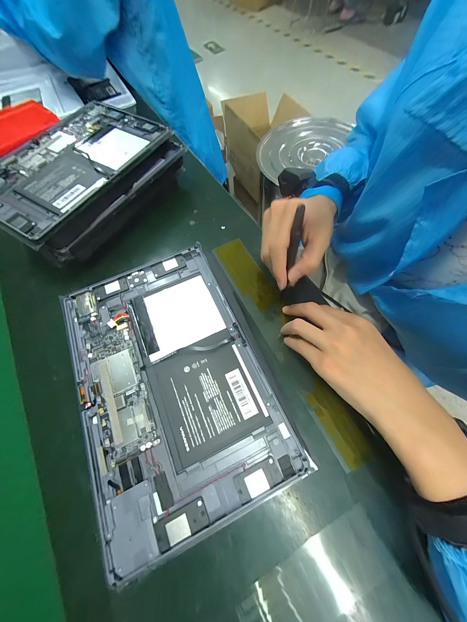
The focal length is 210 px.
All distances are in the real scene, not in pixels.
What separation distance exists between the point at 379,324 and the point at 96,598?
0.451 m

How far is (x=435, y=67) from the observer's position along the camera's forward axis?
6.25 inches

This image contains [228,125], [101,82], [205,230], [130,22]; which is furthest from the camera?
[228,125]

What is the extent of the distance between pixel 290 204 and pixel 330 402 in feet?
0.726

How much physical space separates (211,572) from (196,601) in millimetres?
21

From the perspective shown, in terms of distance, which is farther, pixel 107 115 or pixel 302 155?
pixel 302 155

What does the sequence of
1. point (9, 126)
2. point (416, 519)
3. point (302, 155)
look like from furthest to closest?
point (302, 155)
point (9, 126)
point (416, 519)

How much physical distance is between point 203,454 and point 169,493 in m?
0.038

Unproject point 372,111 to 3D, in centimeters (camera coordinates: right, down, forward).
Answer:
(19.0, -27.4, 28.4)

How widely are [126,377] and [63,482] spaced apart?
0.460ft

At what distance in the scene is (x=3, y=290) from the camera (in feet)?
1.064

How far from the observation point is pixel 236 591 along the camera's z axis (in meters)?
0.186

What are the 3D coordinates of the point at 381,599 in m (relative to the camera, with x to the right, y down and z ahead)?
(0.125, 0.244, 0.174)

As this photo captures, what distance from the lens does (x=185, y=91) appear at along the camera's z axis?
619mm

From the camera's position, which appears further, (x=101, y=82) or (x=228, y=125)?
(x=228, y=125)

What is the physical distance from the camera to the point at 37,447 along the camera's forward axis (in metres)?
0.230

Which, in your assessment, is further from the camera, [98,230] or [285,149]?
[285,149]

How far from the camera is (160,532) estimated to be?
156 mm

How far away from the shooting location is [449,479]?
0.476ft

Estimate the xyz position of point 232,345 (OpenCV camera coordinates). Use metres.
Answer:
(-0.001, 0.035, 0.211)

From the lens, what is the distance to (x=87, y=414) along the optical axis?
19.0cm

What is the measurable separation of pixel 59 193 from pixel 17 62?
0.737m

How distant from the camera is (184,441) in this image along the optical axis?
18.0 centimetres
